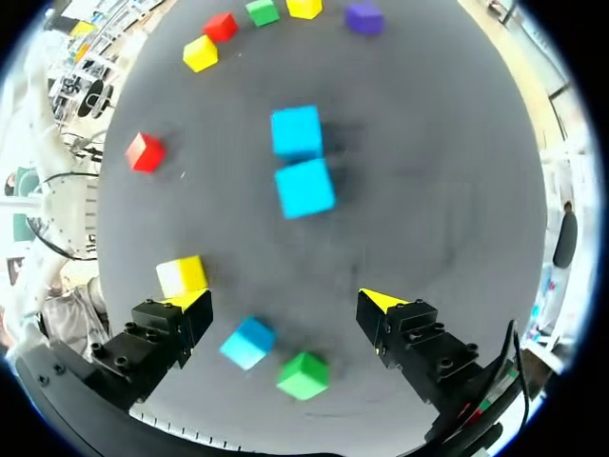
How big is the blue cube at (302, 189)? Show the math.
True size ≈ 3.3 cm
Endpoints: (279, 195), (331, 182)
Size in the image = √((331 − 279)² + (195 − 182)²) = 54 px
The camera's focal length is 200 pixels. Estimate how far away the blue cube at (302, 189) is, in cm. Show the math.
Distance from the camera = focal length × true size / size in the image = 200 × 3.3 / 54 = 12.2 cm
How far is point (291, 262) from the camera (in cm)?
15.3
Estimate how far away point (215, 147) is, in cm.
16.5
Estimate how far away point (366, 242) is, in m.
0.141
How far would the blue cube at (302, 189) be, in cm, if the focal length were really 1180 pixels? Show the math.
Distance from the camera = focal length × true size / size in the image = 1180 × 3.3 / 54 = 72.1 cm
